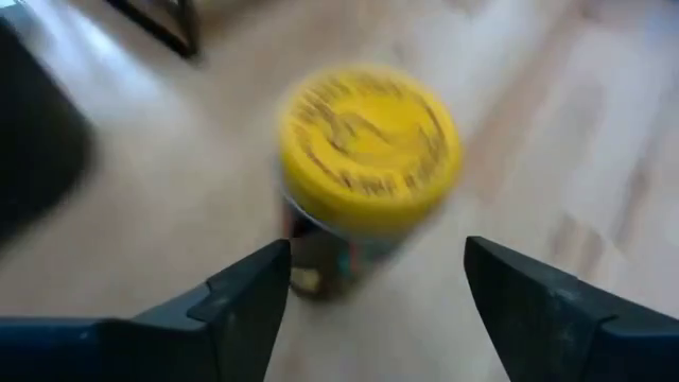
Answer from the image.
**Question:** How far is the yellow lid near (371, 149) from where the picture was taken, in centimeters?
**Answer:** 8.9

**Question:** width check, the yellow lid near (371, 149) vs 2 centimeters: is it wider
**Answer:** yep

